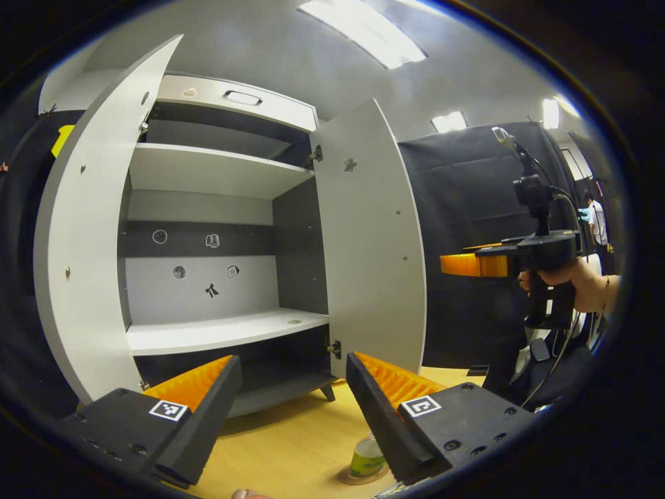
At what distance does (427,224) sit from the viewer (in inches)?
46.14

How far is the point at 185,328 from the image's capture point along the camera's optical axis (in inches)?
16.16

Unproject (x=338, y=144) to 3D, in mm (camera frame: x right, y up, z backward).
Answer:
(27, 310, -522)

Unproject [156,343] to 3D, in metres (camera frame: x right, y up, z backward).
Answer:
(-0.315, -0.202, -0.277)

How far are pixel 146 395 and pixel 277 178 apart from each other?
63.9 cm

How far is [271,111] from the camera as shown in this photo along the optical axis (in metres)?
0.502

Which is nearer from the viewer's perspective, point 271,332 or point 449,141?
point 271,332

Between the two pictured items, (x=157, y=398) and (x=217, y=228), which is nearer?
(x=157, y=398)

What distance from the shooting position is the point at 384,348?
0.434 meters

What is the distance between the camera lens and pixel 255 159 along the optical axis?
0.483 meters

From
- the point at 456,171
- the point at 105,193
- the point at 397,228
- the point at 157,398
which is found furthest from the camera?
the point at 456,171

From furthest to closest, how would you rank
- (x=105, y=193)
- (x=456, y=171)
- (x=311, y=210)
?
(x=456, y=171), (x=311, y=210), (x=105, y=193)

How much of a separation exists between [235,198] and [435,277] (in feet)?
3.436

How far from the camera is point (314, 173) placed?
0.609 metres

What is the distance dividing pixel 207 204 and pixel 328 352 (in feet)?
2.056

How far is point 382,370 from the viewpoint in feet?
0.375

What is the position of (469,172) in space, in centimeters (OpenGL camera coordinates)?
(78.8, 47.6, -99.8)

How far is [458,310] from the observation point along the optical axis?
999mm

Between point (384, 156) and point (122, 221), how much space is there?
618 millimetres

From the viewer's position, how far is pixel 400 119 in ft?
5.699

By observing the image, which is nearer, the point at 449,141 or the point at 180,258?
the point at 180,258

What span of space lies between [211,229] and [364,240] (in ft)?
1.521

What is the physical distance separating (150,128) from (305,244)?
0.620m
